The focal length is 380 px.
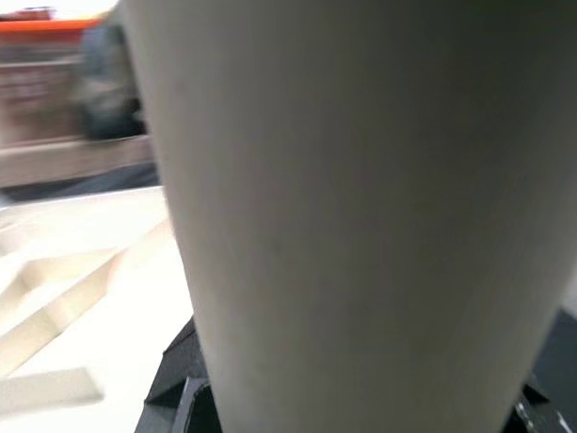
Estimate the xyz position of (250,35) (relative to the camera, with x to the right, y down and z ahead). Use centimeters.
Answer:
(-0.4, -2.0, 4.2)

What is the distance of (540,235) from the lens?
0.047 m

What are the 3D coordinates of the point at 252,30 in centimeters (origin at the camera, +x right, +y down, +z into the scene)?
(-0.4, -2.0, 4.2)

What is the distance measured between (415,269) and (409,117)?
0.059 ft

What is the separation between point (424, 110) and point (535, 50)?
0.039 feet

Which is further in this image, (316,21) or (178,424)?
(178,424)

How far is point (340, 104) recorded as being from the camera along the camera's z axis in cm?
4.2

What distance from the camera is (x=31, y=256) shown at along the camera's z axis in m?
0.353

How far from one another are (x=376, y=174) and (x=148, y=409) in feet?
0.183

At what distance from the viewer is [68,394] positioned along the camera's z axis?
0.742 ft

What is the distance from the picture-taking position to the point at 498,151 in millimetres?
42

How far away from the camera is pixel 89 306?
0.965 feet

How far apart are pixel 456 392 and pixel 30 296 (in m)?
0.348

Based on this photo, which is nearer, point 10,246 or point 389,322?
point 389,322

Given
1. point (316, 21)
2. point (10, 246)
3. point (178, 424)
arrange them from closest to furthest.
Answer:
1. point (316, 21)
2. point (178, 424)
3. point (10, 246)

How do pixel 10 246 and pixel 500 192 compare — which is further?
pixel 10 246

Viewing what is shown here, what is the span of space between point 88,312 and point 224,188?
289mm

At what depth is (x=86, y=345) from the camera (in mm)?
257

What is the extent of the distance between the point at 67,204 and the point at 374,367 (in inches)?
18.12

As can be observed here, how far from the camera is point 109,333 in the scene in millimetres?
265

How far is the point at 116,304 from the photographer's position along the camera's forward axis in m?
0.291

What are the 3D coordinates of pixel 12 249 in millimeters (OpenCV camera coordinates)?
(-262, 32, 363)

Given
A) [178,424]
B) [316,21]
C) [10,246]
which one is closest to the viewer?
[316,21]
